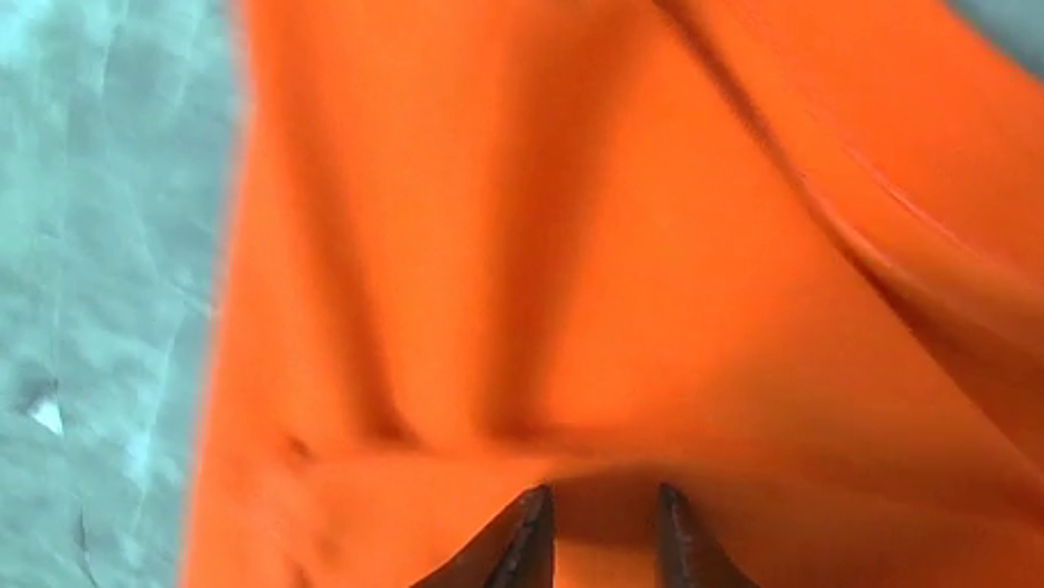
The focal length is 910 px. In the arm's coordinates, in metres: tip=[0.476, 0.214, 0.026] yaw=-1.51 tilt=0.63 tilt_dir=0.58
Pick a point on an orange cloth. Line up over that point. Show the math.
Orange cloth: pixel (639, 184)
Where the gripper would land: (605, 507)
Gap right in the picture ≈ 0.004 m
Gap up in the picture ≈ 0.053 m
Picture right, in the arm's axes = (cos(yaw), sin(yaw)) = (cos(-1.51), sin(-1.51)) = (0.061, -0.998)
Picture up, in the arm's axes = (-sin(yaw), cos(yaw)) = (0.998, 0.061)
Move = gap right · picture right + gap up · picture up = 0.004 · (0.061, -0.998) + 0.053 · (0.998, 0.061) = (0.053, -0.001) m
Target = tip + move = (0.476, 0.214) + (0.053, -0.001) = (0.529, 0.213) m
Length of the move = √(0.053² + (-0.001)²) = 0.053 m
Lined up before moving (within 0.02 m)? 0.053 ≥ 0.02, so no
